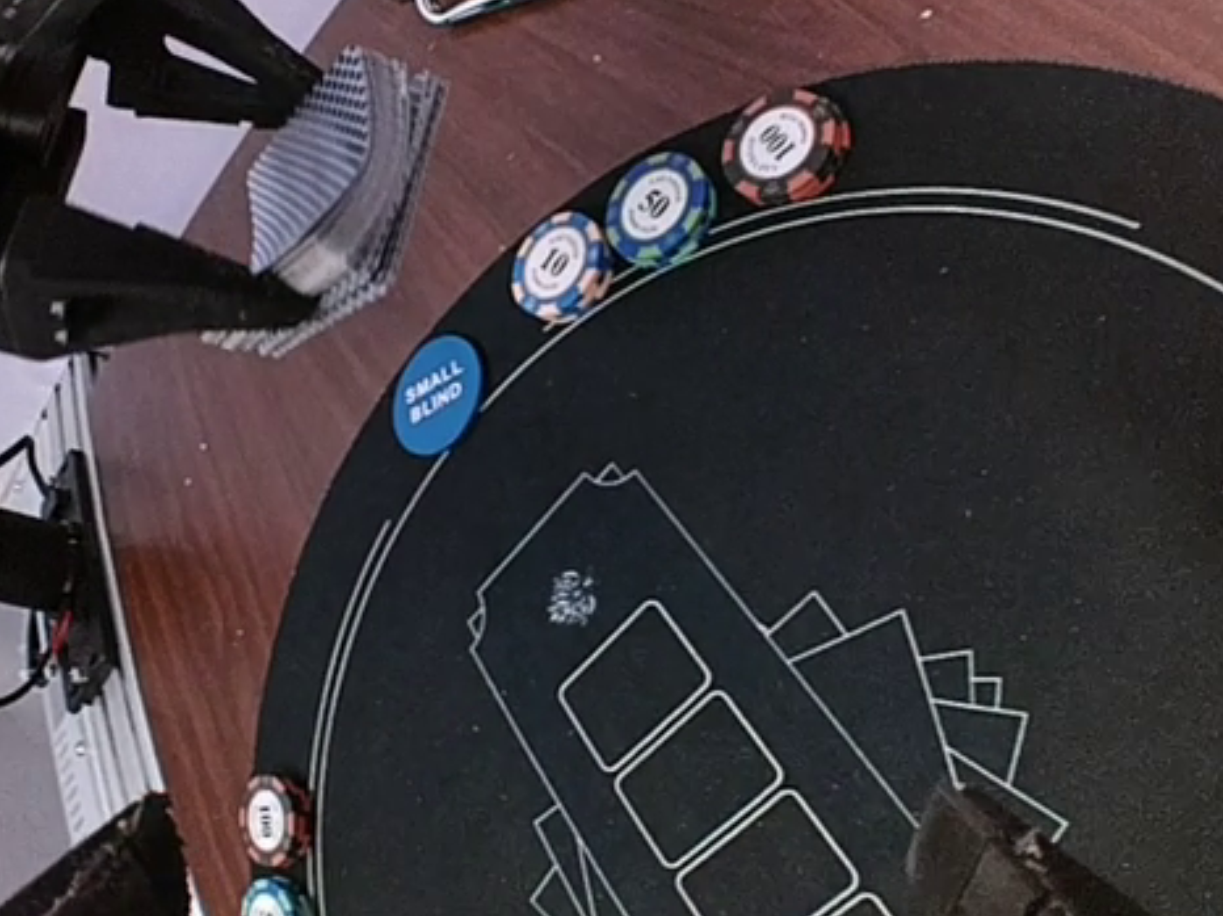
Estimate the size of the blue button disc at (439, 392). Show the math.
Physical span ≈ 4.7 cm
Edge pixels: (407, 447), (469, 344)
Span in pixels = √((469 − 407)² + (447 − 344)²) = 120 px
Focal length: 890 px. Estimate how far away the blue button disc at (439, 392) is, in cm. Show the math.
Depth = focal length × physical span / span in pixels = 890 × 4.7 / 120 = 34.9 cm
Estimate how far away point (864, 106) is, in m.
0.261
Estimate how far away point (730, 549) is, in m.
0.247
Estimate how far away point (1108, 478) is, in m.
0.183
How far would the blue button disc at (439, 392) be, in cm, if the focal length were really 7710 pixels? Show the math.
Depth = focal length × physical span / span in pixels = 7710 × 4.7 / 120 = 302.0 cm
